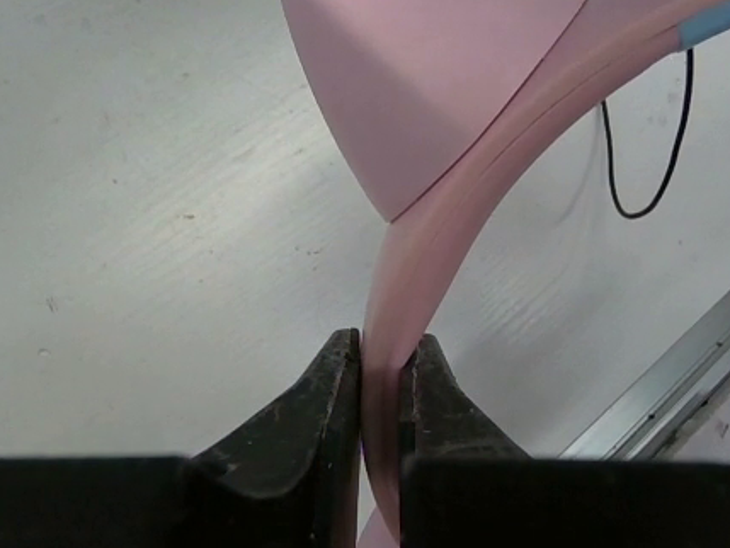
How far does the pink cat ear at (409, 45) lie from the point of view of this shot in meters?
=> 0.103 meters
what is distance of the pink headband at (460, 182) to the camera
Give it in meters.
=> 0.105 meters
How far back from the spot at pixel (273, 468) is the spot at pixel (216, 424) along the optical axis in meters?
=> 0.222 meters
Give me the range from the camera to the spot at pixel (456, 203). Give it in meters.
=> 0.107 meters
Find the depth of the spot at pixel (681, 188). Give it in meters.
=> 0.358 meters
